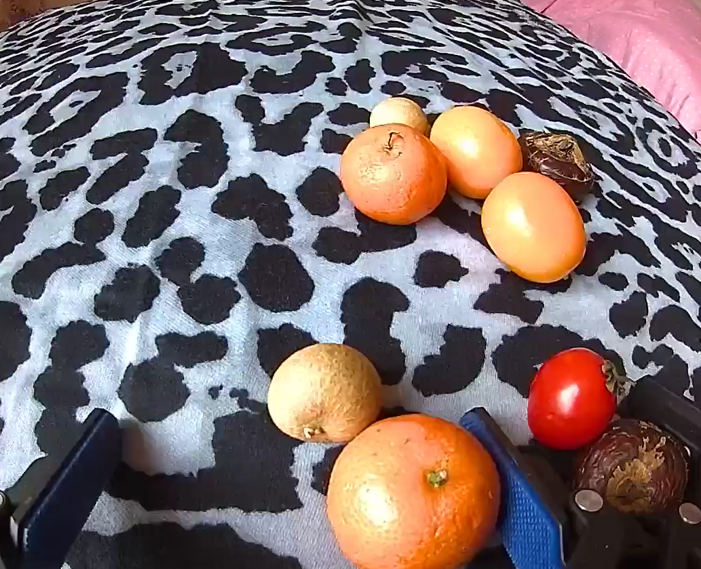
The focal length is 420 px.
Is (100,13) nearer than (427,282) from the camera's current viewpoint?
No

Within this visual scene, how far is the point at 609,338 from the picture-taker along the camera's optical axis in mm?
139

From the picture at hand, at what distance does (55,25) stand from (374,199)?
1.393ft

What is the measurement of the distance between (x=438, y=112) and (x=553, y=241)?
4.48 inches

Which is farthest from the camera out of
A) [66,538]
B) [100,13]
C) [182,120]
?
[100,13]

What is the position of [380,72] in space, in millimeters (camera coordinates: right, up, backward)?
(22, 128, -232)

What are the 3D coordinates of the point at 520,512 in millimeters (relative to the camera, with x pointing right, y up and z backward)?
(39, -49, -77)

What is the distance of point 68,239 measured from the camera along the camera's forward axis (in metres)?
0.136

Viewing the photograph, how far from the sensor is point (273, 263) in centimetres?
14.1

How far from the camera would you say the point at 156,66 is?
0.709 feet

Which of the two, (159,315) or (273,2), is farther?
(273,2)

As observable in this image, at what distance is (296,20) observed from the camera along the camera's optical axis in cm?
27.8

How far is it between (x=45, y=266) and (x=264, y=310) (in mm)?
88

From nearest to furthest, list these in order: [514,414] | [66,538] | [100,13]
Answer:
[66,538] → [514,414] → [100,13]

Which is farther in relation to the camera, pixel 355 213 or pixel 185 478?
pixel 355 213

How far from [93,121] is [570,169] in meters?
0.243

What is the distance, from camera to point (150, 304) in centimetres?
12.4

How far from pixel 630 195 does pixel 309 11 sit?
0.281 m

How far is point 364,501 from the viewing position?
0.077 meters

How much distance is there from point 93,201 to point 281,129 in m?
0.093

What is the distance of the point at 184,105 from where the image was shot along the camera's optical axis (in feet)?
0.642

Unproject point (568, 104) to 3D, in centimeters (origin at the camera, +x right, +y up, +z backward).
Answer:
(16.0, 12.7, -25.0)

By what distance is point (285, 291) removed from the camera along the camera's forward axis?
134 mm
